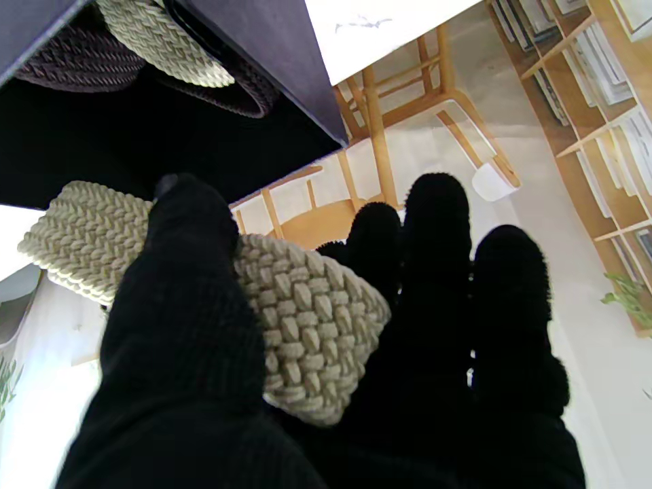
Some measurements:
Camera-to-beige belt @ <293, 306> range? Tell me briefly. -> Estimated at 8.6 cm.
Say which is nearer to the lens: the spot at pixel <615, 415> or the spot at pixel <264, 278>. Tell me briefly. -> Should be the spot at pixel <264, 278>.
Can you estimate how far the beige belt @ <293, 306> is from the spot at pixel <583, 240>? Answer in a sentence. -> I'd say 45.2 cm.
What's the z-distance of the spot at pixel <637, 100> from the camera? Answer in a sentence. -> The spot at pixel <637, 100> sits about 42.6 cm away.
